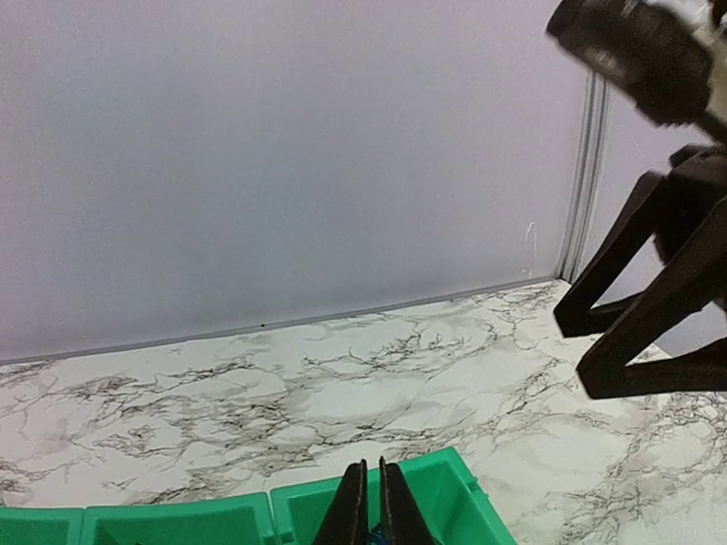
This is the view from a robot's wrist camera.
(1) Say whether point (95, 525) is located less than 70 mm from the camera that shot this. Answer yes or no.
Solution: No
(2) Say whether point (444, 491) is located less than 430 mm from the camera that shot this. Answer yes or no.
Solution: Yes
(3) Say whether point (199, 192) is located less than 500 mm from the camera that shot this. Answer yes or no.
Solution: Yes
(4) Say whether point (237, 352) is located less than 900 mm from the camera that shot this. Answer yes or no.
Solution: Yes
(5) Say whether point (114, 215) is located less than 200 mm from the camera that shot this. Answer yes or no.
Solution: No
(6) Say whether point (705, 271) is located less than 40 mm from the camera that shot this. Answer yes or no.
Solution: No
